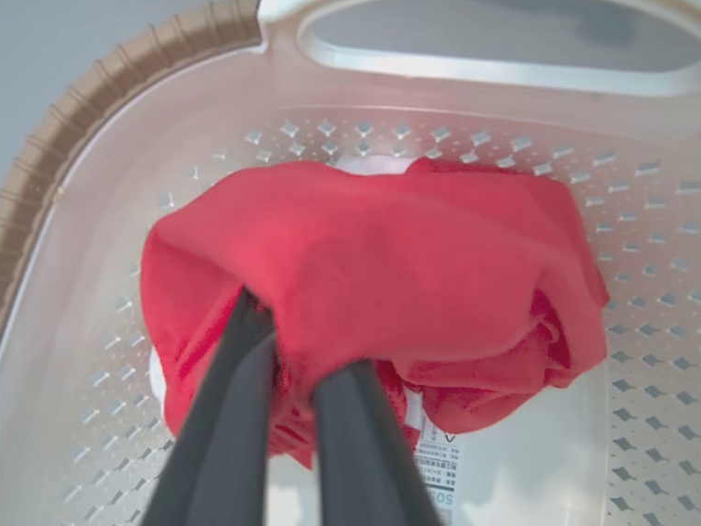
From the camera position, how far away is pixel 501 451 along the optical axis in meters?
0.245

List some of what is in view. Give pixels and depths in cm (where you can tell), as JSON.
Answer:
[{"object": "clothing", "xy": [388, 252]}, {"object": "paper label", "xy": [439, 468], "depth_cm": 24.5}]

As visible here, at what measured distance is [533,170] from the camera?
0.172m

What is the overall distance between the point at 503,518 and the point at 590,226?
0.484ft

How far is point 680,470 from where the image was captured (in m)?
0.199

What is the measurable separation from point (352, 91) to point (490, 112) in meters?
0.042

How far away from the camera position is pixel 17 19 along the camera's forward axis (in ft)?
0.945

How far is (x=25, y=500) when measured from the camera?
119 millimetres

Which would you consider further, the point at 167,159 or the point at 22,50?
the point at 22,50

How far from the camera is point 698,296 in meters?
0.187

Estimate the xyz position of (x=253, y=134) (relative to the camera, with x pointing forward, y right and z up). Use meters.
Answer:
(0.148, -0.032, 0.043)

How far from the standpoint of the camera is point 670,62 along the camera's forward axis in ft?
0.910

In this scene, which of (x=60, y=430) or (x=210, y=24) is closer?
(x=210, y=24)

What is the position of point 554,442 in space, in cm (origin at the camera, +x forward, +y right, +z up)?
(24.3, 9.8, -8.7)

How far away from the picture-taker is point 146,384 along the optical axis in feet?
0.536

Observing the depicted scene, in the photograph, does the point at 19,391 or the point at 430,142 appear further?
the point at 430,142

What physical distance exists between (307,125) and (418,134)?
3.8cm

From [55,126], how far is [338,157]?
0.101 meters
